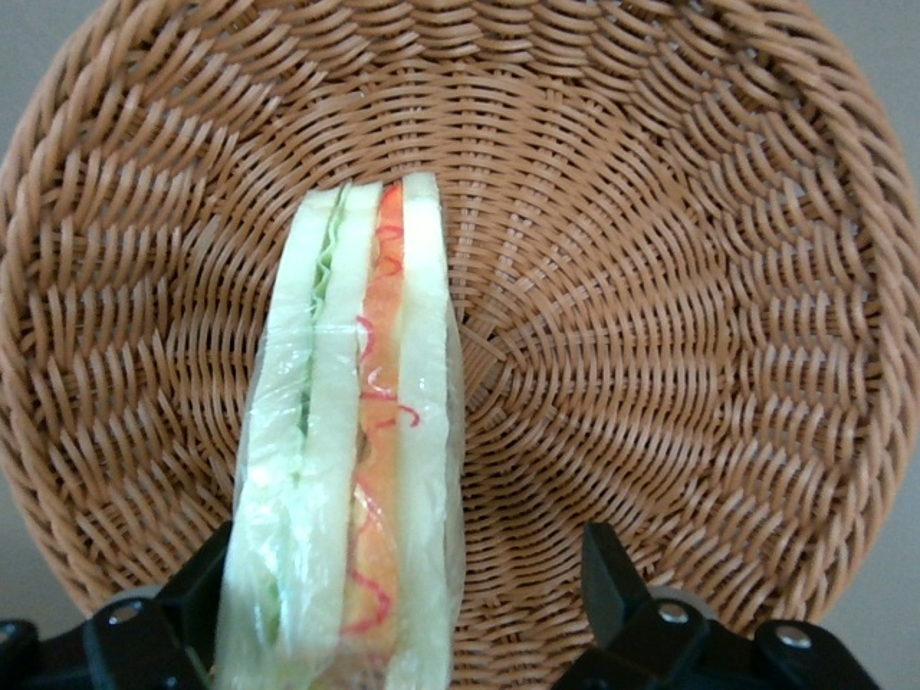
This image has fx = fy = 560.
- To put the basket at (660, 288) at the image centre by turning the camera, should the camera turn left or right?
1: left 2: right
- 2
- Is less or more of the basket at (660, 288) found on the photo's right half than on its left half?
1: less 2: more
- 2
